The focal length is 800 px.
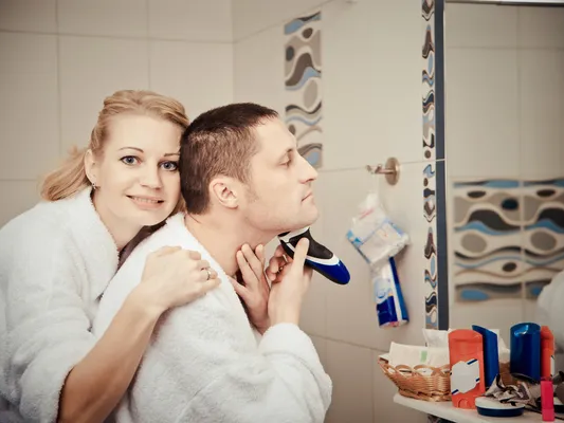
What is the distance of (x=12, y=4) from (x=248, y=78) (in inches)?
25.2

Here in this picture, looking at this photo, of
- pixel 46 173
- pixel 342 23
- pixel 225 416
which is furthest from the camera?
pixel 342 23

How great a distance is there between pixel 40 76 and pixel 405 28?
0.81 m

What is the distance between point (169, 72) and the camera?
1889mm

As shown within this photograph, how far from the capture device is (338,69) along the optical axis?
6.68 feet

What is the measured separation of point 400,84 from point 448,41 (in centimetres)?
17

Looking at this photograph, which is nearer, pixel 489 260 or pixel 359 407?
pixel 489 260

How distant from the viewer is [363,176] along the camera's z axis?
6.47ft

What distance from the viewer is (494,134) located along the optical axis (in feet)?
5.51

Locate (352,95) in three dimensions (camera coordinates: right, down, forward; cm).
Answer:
(18, -29, 199)

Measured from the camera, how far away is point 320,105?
210 centimetres

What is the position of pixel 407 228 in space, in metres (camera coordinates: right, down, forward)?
(0.29, 0.04, 1.83)

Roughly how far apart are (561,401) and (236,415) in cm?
65

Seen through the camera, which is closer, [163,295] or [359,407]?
[163,295]

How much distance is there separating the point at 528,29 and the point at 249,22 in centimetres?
78

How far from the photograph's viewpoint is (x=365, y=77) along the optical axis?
1947mm

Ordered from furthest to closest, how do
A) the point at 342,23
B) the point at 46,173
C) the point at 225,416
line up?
the point at 342,23 → the point at 46,173 → the point at 225,416

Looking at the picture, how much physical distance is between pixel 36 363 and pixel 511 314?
0.95 meters

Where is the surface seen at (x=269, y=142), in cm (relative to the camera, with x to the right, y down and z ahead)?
(-2, -12, 138)

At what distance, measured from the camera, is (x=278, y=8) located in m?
2.19

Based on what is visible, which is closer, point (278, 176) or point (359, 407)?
point (278, 176)

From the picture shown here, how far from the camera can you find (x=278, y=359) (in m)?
1.31

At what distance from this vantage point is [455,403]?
1.54 meters
